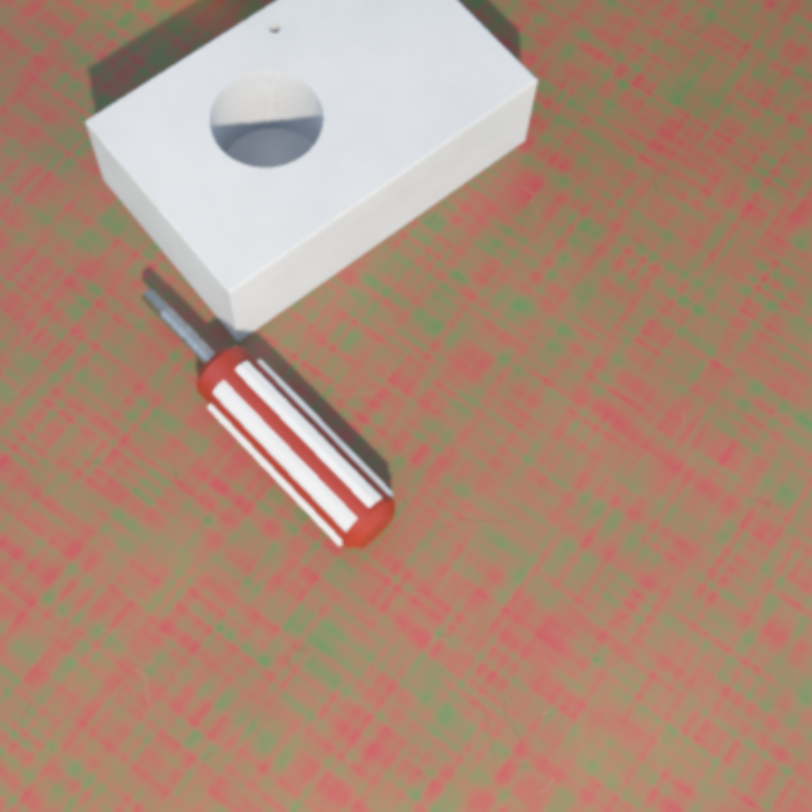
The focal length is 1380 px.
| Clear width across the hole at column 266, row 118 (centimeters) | 4 |
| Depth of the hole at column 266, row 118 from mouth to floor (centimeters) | 4 |
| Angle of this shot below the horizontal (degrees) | 68 |
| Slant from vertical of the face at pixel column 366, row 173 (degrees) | 90 |
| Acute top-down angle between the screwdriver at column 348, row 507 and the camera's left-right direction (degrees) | 46 |
